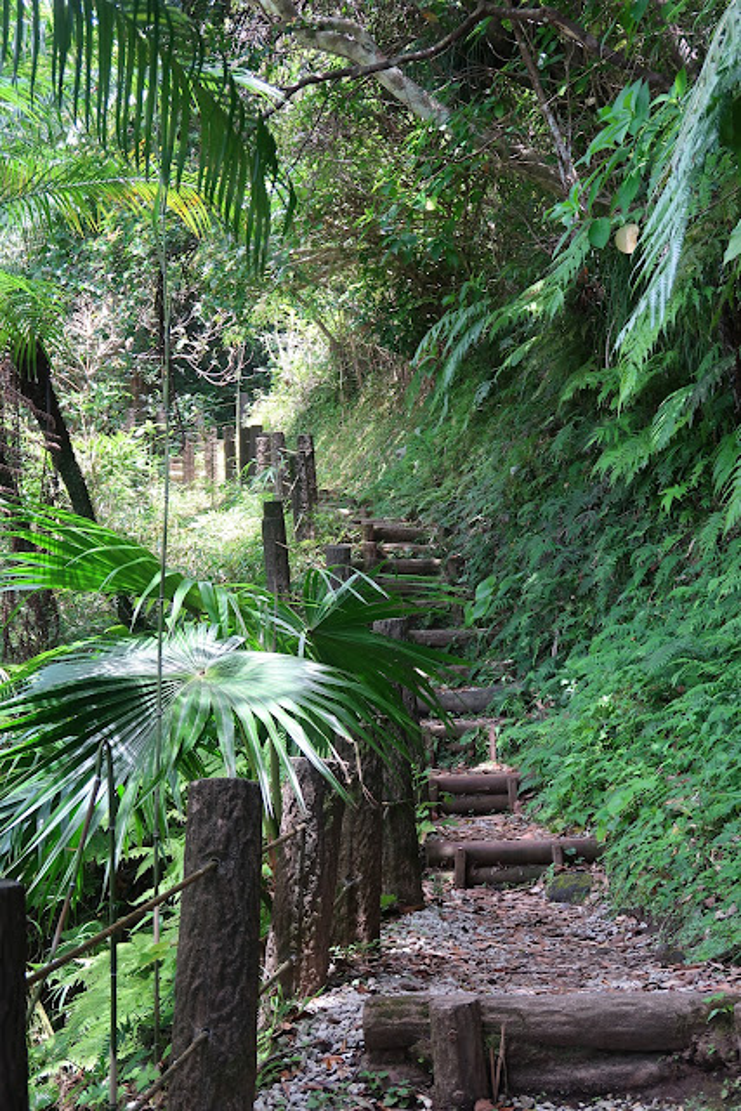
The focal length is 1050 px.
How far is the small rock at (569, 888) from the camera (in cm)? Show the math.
Opposite edges: (547, 887), (591, 887)
Physical size: about 22.5 cm
Size in pixels = 591 - 547 = 44 px
Distance = focal length * physical size / size in pixels = 1050 * 22.5 / 44 = 536.9 cm
